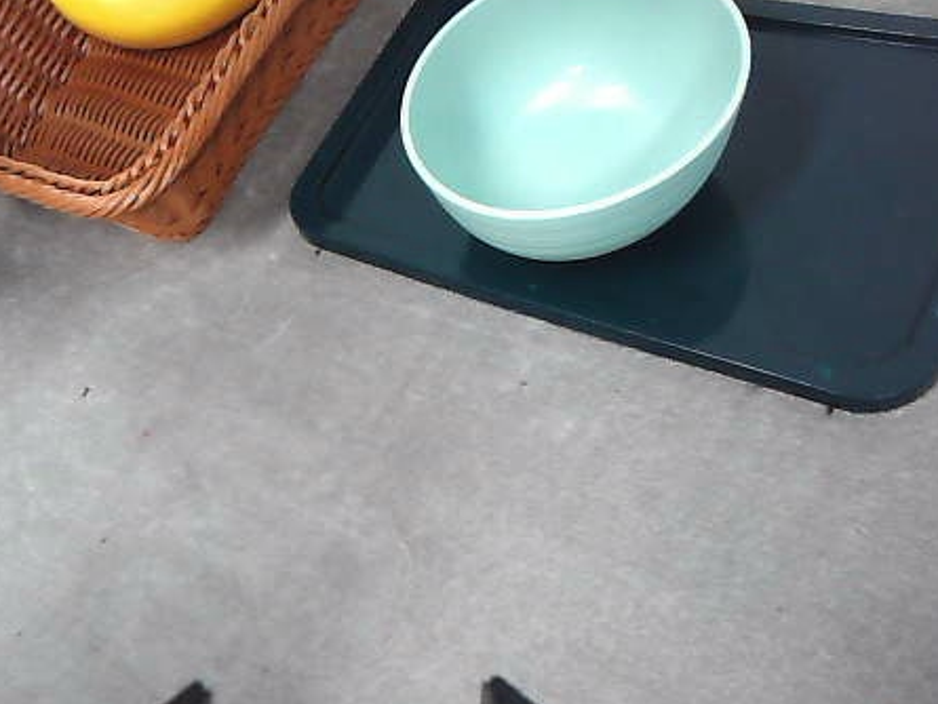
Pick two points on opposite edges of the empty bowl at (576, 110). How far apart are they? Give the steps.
True span ≈ 11.4 cm
Edge pixels: (401, 121), (736, 121)
Span in pixels = 736 - 401 = 335 px
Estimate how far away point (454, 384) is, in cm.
37.0
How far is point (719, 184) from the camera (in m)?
0.364
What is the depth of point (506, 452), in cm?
35.0
